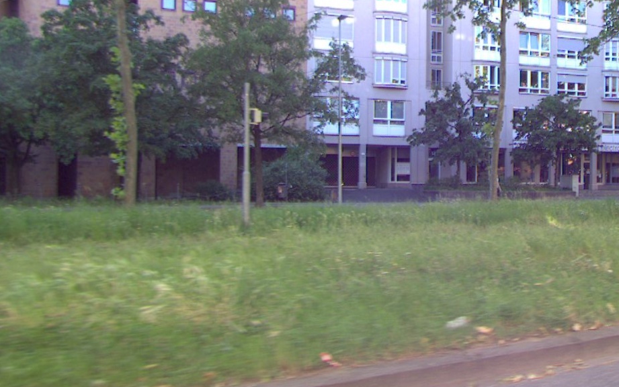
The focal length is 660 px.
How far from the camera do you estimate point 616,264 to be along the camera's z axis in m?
7.65

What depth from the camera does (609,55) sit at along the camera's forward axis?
47.8 m

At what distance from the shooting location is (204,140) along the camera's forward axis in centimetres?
3918

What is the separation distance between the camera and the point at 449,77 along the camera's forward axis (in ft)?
150

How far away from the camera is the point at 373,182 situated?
5067cm

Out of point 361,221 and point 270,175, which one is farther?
point 270,175

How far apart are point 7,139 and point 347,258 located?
31.3 metres

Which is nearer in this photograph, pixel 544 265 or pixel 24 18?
pixel 544 265

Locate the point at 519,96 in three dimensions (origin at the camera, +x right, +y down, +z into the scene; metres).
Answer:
(15.33, -6.84, 46.55)

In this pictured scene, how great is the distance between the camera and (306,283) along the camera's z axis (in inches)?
265

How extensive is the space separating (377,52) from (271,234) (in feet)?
107

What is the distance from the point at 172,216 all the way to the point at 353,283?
9.80m

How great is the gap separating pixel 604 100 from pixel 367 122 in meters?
19.0

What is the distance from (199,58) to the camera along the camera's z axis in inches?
1133

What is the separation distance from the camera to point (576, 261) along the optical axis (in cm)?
798

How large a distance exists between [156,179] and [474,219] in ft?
105

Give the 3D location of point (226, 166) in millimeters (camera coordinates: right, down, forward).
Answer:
(-4944, -1687, 43370)

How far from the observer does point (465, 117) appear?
38.5 meters

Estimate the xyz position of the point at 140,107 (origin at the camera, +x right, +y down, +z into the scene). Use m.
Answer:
(-6.56, -3.36, 28.42)

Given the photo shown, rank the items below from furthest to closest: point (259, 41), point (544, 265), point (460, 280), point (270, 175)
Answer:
point (270, 175)
point (259, 41)
point (544, 265)
point (460, 280)

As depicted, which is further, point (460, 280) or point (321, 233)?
point (321, 233)

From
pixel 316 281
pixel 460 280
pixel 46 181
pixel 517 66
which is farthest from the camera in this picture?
pixel 517 66

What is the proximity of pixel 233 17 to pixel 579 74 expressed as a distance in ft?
97.6
